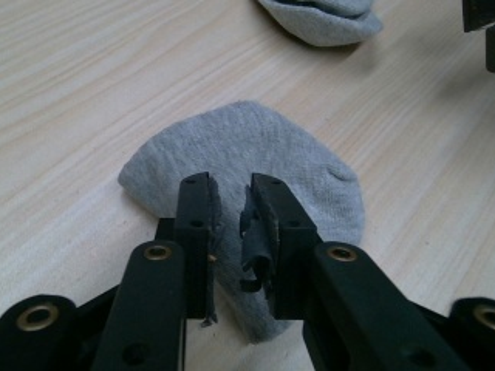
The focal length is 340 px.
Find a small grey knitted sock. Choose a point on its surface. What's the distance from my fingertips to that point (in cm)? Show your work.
Where the fingertips would meet: pixel (231, 208), depth ≈ 11.4 cm
Small grey knitted sock: pixel (327, 22), depth ≈ 17.2 cm
Ahead = object depth - fingertip depth = 17.2 - 11.4 = 5.8 cm
Right of the fingertips ≈ 5.5 cm
Down from the fingertips ≈ -9.2 cm
Total distance = √(ahead² + right² + down²) = √(5.8² + 5.5² + (-9.2)²) = 12.2 cm
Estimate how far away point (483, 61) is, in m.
0.200
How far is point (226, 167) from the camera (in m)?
0.105
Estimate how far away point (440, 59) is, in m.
0.198
